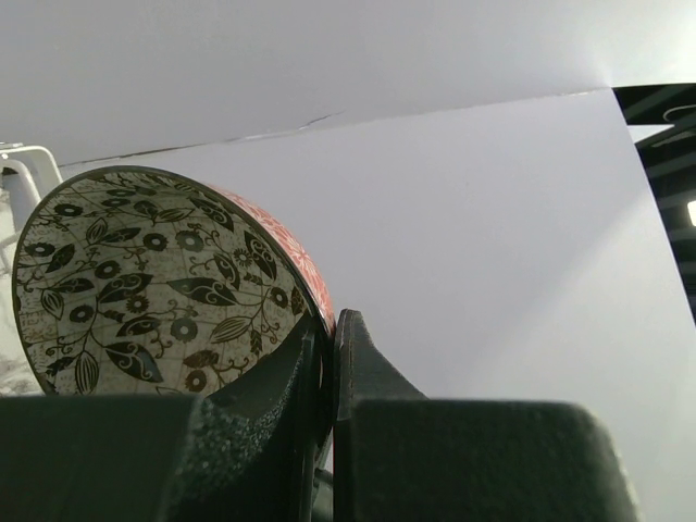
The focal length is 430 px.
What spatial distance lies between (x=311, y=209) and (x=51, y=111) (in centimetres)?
32.9

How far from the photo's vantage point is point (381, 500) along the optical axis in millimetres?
29

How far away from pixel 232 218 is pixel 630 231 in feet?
2.412

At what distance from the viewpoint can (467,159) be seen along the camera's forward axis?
0.671 meters

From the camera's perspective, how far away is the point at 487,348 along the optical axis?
2.091ft

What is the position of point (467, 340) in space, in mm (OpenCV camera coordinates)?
(172, 111, 635)

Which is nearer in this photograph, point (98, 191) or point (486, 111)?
point (98, 191)

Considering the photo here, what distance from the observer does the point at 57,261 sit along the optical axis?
15.3cm

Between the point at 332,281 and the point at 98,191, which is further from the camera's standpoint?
the point at 332,281

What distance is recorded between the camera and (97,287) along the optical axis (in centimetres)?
16.4

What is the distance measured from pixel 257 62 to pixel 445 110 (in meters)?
0.334

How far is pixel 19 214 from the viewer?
536mm

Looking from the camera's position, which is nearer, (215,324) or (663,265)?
(215,324)

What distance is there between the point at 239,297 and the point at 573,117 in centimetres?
72.7

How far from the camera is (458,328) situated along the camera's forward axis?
0.636m

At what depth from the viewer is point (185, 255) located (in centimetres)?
16.7

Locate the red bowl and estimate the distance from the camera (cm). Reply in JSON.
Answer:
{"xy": [163, 277], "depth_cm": 17.0}

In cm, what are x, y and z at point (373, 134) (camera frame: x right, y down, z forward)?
(3.3, -20.4, 65.6)
